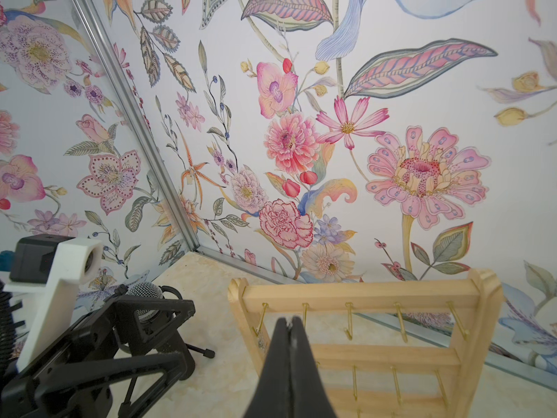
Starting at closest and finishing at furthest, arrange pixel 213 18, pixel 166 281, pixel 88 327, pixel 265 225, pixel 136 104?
pixel 88 327 → pixel 213 18 → pixel 265 225 → pixel 136 104 → pixel 166 281

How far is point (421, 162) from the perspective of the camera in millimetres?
313

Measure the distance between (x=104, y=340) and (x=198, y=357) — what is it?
0.32 meters

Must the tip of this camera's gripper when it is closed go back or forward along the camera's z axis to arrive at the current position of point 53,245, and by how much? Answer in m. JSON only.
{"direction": "forward", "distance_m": 0.084}

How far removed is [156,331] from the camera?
0.27 m

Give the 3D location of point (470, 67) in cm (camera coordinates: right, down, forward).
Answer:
(21.3, -14.6, 24.3)

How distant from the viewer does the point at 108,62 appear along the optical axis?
608 mm

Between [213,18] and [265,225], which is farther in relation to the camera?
[265,225]

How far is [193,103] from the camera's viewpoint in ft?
1.73

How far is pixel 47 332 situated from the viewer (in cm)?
18.1

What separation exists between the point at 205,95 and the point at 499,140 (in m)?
0.50

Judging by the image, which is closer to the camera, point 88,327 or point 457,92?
point 88,327

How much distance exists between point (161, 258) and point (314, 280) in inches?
21.04

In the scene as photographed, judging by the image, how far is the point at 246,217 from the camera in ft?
2.02

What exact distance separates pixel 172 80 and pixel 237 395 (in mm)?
610

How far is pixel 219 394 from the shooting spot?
1.417 feet

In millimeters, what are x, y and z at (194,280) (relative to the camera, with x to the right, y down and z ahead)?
(-246, 195, 707)

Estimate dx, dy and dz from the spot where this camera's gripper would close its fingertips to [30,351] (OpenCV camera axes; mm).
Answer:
(-175, 44, 75)

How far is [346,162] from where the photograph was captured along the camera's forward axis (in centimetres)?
37.5

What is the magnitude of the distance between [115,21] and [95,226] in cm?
48.0

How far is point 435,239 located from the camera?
0.35m

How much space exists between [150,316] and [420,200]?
38.0 centimetres

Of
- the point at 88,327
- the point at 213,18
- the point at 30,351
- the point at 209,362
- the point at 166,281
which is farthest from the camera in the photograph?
the point at 166,281

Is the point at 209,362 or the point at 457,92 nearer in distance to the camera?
the point at 457,92

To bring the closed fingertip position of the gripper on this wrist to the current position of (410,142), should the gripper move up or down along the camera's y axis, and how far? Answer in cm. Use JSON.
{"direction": "up", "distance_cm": 13.2}

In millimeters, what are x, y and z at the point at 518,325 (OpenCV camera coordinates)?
(366, 165, 346)

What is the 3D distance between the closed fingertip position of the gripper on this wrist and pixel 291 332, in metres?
0.01
